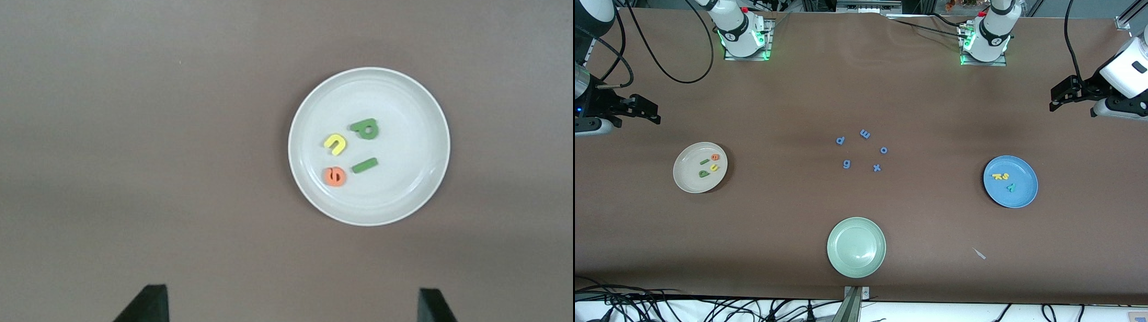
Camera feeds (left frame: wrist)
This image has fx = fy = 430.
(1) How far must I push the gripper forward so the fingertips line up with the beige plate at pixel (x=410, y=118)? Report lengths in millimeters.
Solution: about 373 millimeters
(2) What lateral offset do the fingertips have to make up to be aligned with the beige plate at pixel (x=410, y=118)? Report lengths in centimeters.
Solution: right by 12.1 centimeters
